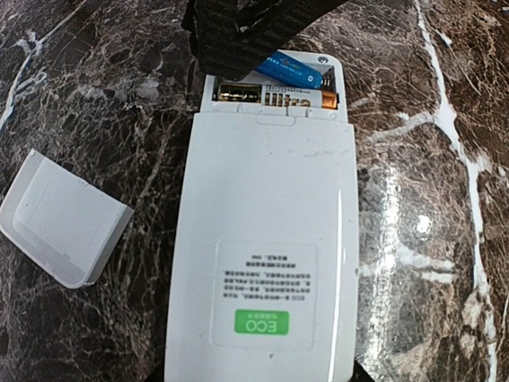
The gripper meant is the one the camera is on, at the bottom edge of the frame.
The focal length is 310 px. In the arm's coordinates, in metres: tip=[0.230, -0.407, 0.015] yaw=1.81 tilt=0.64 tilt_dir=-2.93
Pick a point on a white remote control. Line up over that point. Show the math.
White remote control: at (262, 268)
Where the gripper would land: (257, 378)
Gap right in the picture ≈ 0.002 m
Gap up in the picture ≈ 0.037 m
Picture right, in the arm's axes = (cos(yaw), sin(yaw)) = (cos(1.81), sin(1.81)) = (-0.237, 0.972)
Picture up, in the arm's axes = (-sin(yaw), cos(yaw)) = (-0.972, -0.237)
Move = gap right · picture right + gap up · picture up = 0.002 · (-0.237, 0.972) + 0.037 · (-0.972, -0.237) = (-0.036, -0.007) m
Goal = tip + move = (0.230, -0.407) + (-0.036, -0.007) = (0.194, -0.414) m
Length of the move = √((-0.036)² + (-0.007)²) = 0.037 m
Lined up to begin with (within 0.02 m)? 0.037 ≥ 0.02, so no
